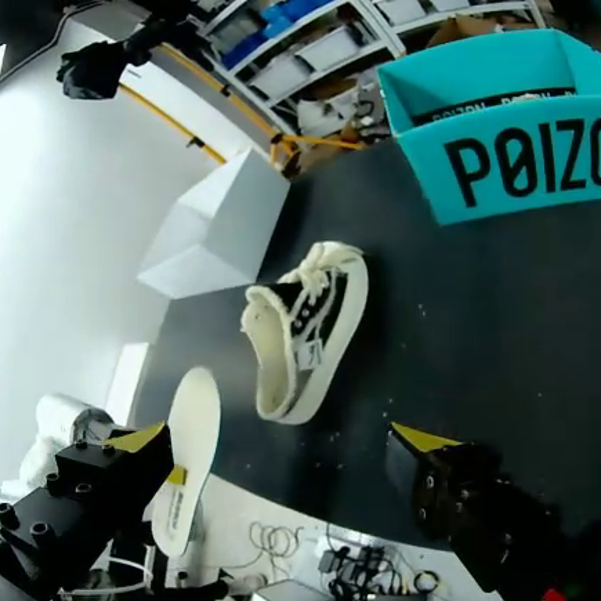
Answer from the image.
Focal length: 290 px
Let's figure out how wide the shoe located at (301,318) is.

13.6 cm

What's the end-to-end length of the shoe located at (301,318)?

24.1 cm

